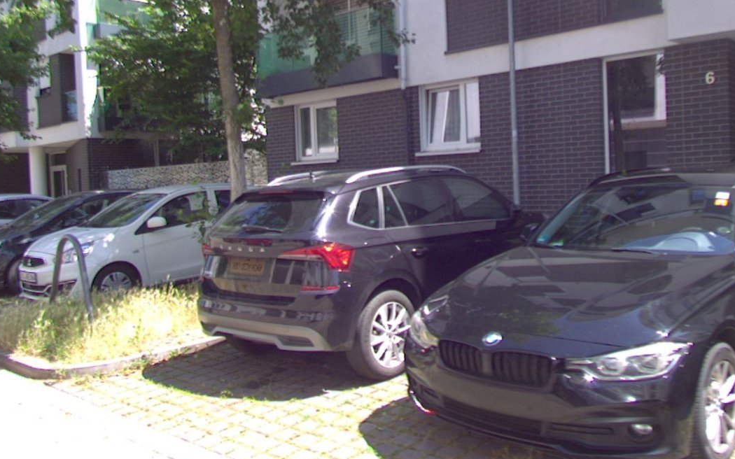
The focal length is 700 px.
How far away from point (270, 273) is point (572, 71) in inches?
286

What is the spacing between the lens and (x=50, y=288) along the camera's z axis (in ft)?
28.1

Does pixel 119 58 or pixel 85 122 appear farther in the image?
pixel 85 122

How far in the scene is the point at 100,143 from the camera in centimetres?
2262

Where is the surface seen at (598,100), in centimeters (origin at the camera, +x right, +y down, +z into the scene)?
(353, -191, 1039)

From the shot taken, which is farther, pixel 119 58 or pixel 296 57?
pixel 119 58

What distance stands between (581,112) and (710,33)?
2323 millimetres

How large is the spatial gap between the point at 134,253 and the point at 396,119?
5.90m

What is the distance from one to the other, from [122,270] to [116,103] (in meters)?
13.5

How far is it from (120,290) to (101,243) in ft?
2.02

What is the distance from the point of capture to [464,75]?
12.0 m

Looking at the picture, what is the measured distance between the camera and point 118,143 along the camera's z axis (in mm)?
22107

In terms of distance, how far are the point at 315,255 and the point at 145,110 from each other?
15936 mm

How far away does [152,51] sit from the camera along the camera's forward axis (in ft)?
60.1

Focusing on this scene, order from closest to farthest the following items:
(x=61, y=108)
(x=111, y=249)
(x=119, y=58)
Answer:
(x=111, y=249), (x=119, y=58), (x=61, y=108)

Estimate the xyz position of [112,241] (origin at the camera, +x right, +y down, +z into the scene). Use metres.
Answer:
(-3.17, 0.13, 8.94)

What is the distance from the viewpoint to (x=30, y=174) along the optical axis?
95.5 ft

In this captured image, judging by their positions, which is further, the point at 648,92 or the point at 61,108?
the point at 61,108

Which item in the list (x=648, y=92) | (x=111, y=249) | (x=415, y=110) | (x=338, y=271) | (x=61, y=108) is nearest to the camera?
(x=338, y=271)

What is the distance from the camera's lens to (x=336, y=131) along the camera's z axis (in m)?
14.3

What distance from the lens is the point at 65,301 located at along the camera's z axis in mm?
7415

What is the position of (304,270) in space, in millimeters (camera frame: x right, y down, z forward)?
(-427, 269, 4889)

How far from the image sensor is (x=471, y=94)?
489 inches
